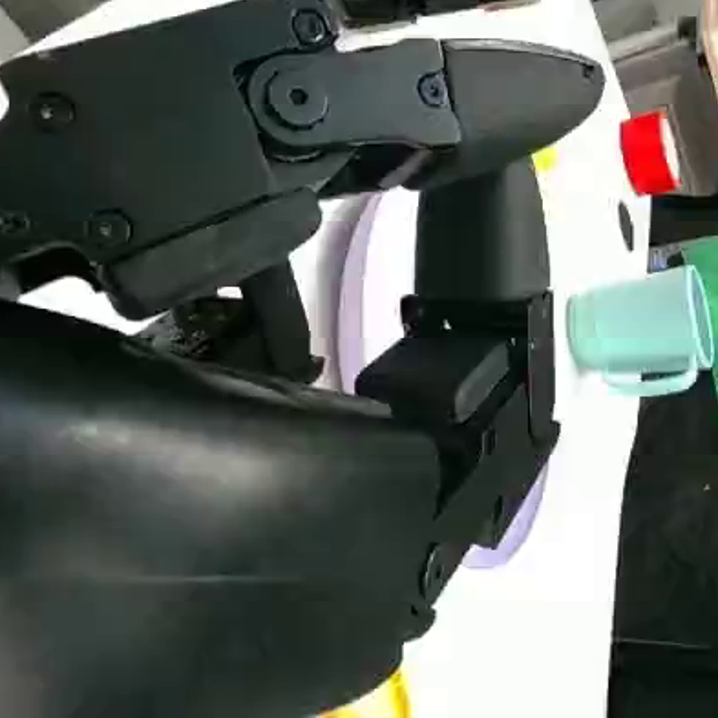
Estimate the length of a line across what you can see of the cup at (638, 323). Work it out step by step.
Physical size ≈ 9.0 cm
Opposite edges: (628, 282), (656, 395)
Size in the image = √((656 − 628)² + (395 − 282)²) = 116 px
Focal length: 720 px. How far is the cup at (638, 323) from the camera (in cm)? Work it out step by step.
Depth = focal length × physical size / size in the image = 720 × 9.0 / 116 = 55.9 cm
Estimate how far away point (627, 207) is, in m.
0.786
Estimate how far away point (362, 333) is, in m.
0.285
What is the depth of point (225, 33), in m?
0.072
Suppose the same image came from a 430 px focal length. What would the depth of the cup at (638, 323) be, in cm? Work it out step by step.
Depth = focal length × physical size / size in the image = 430 × 9.0 / 116 = 33.4 cm
